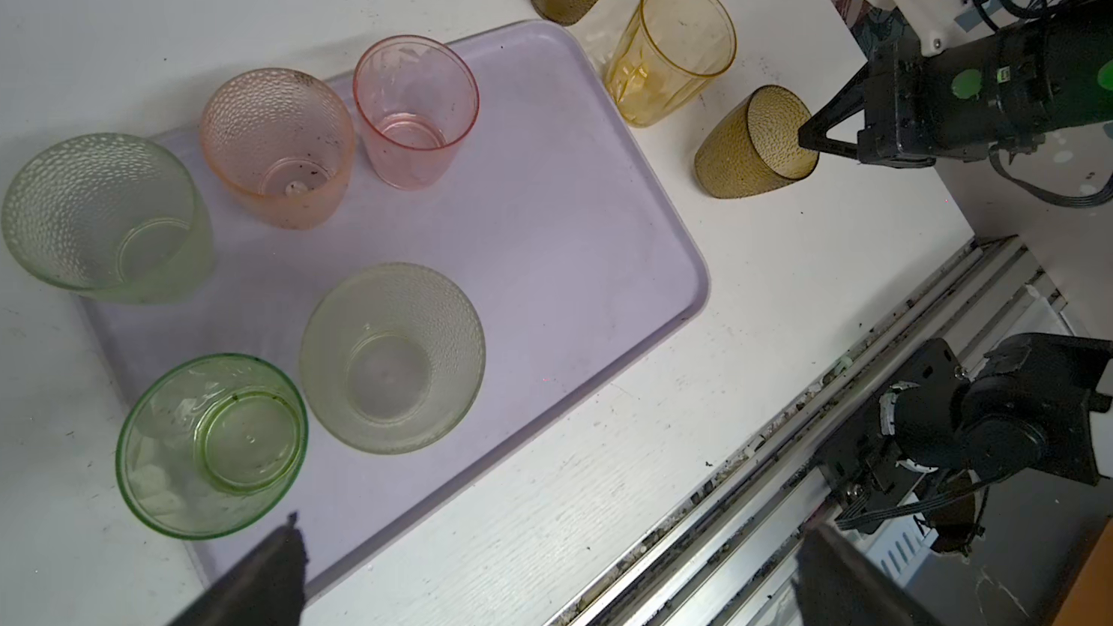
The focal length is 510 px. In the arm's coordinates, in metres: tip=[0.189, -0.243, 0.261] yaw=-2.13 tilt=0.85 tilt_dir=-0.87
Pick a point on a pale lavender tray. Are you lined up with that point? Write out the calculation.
Pale lavender tray: pixel (549, 226)
Going straight down, the gripper lands at: (414, 480)
Gap right in the picture ≈ 0.088 m
Gap up in the picture ≈ 0.170 m
Picture right, in the arm's axes = (cos(yaw), sin(yaw)) = (cos(-2.13), sin(-2.13)) = (-0.531, -0.848)
Picture up, in the arm's axes = (-sin(yaw), cos(yaw)) = (0.848, -0.531)
Move = gap right × picture right + gap up × picture up = 0.088 × (-0.531, -0.848) + 0.170 × (0.848, -0.531) = (0.097, -0.165) m
New position = tip + move = (0.189, -0.243) + (0.097, -0.165) = (0.286, -0.408) m
Distance to move = √(0.097² + (-0.165)²) = 0.191 m
Lined up (within 0.02 m)? 0.191 ≥ 0.02, so no
